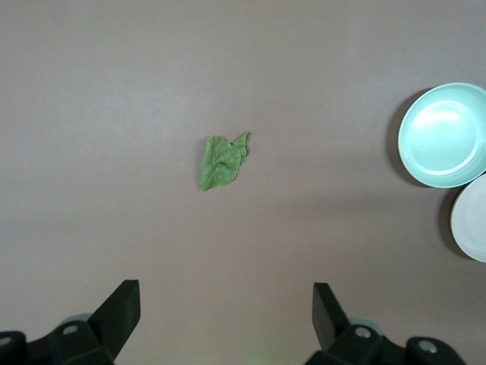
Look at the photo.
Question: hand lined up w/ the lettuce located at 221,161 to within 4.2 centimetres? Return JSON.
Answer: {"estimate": false}

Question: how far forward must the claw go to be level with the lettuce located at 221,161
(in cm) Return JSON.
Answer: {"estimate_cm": 43.0}

